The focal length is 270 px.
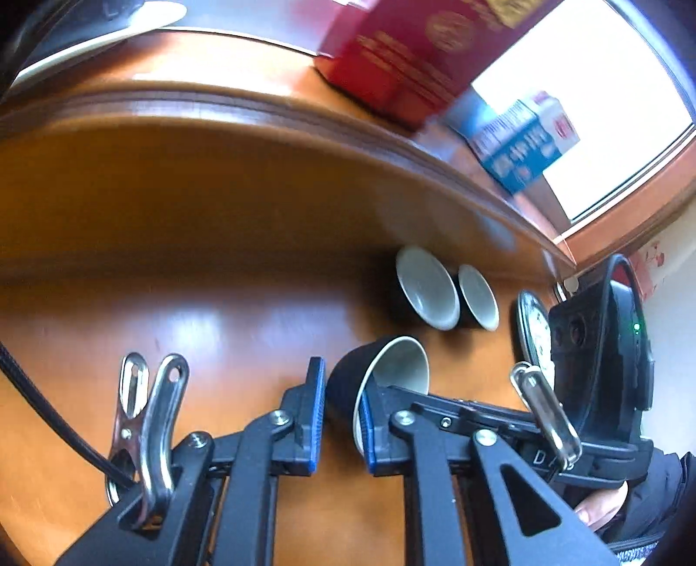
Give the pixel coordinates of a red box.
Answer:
[413, 51]

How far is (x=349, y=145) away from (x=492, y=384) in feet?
0.771

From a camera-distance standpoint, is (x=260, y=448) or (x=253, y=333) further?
(x=253, y=333)

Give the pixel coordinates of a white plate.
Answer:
(95,35)

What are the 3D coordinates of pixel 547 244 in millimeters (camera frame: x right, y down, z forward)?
(273, -69, 274)

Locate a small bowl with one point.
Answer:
(383, 379)

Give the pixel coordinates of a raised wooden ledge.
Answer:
[261,112]

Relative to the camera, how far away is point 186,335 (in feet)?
0.357

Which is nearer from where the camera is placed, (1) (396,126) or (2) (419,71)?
(2) (419,71)

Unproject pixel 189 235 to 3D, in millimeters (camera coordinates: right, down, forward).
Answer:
(-69, -28, 106)

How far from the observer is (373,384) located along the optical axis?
10.2 centimetres

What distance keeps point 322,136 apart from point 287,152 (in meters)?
0.014

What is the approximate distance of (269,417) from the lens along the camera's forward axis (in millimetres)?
82

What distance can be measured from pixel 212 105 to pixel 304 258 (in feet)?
0.343

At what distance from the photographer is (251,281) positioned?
13.7 centimetres

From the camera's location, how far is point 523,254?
263 mm

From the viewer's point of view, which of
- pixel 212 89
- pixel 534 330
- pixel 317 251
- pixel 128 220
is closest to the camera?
pixel 212 89

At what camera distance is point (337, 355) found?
0.147 m

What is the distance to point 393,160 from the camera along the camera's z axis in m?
0.104

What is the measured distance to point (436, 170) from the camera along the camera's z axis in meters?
0.124

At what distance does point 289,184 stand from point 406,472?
11.0 centimetres
